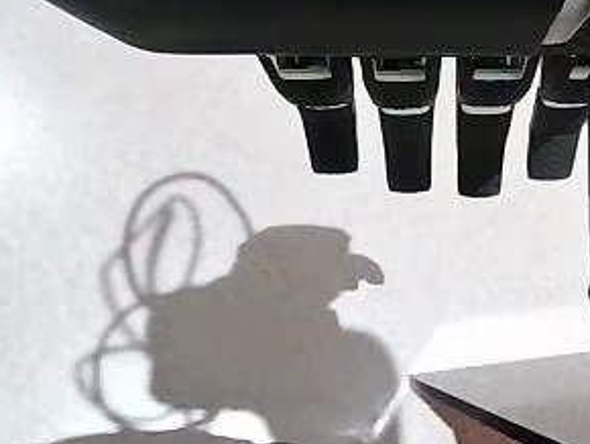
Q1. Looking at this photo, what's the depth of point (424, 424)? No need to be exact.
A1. 20 in.

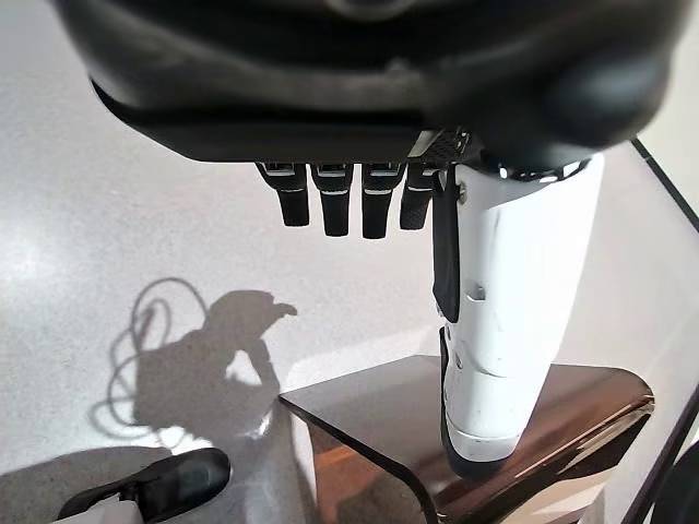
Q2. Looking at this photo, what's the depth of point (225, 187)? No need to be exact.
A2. 24 in.

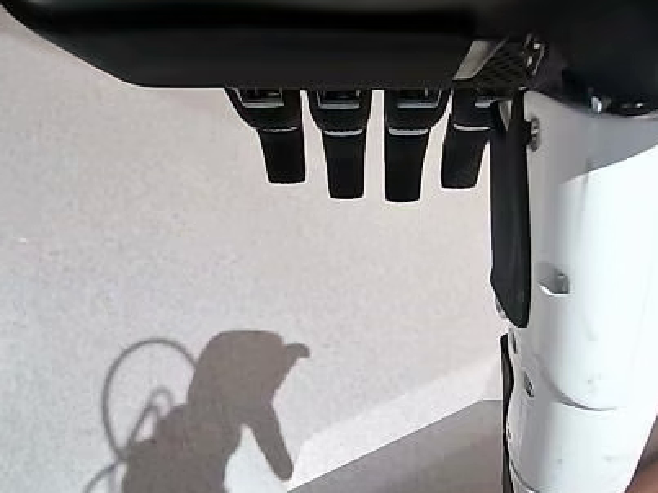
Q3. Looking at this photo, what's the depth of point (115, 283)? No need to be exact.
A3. 24 in.

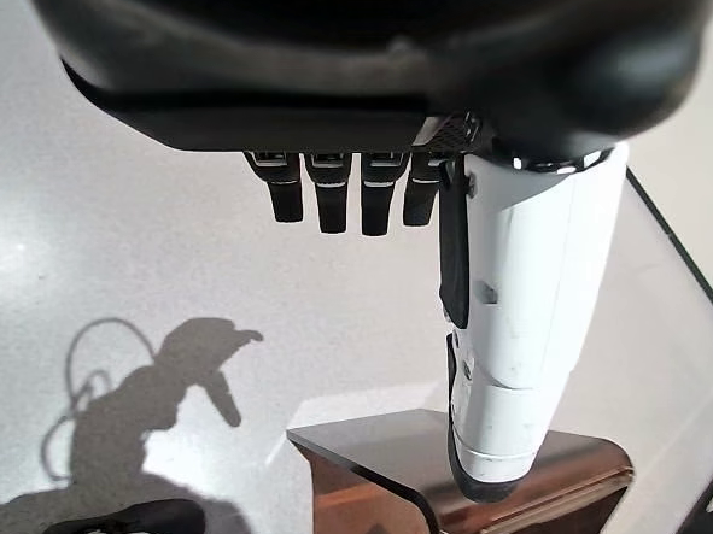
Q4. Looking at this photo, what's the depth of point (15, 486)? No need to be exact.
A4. 18 in.

